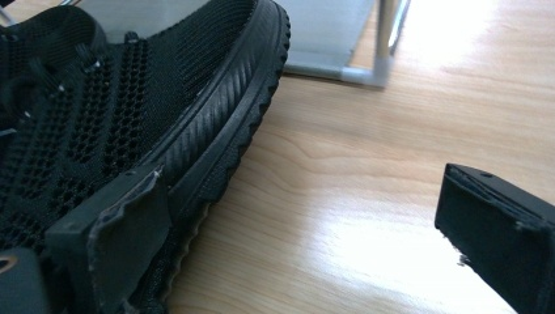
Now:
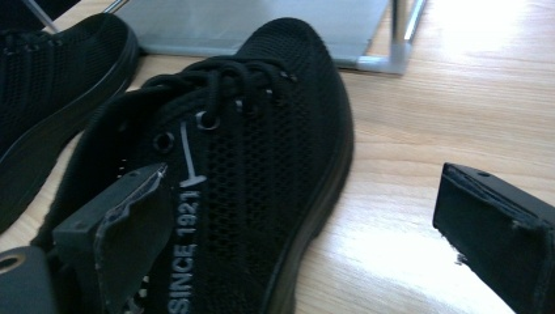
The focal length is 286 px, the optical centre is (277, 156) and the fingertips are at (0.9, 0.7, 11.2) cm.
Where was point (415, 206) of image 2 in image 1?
[399, 222]
